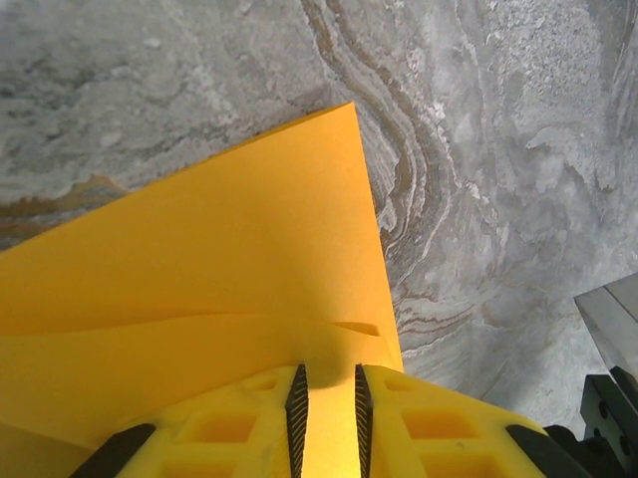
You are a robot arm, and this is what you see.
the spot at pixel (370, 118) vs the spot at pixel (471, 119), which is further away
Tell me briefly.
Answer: The spot at pixel (471, 119) is farther.
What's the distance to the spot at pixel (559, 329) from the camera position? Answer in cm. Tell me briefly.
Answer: Roughly 21.9 centimeters from the viewpoint.
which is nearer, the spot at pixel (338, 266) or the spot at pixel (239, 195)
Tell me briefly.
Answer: The spot at pixel (239, 195), I think.
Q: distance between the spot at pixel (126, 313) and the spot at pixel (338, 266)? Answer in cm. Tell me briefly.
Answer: approx 4.7 centimeters
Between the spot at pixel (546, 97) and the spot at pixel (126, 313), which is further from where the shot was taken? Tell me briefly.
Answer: The spot at pixel (546, 97) is more distant.
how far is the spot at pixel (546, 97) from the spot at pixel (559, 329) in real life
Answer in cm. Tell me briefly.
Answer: About 13.9 centimeters, straight-line.
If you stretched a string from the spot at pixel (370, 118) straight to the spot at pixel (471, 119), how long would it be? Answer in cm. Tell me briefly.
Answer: Looks like 4.2 centimeters.
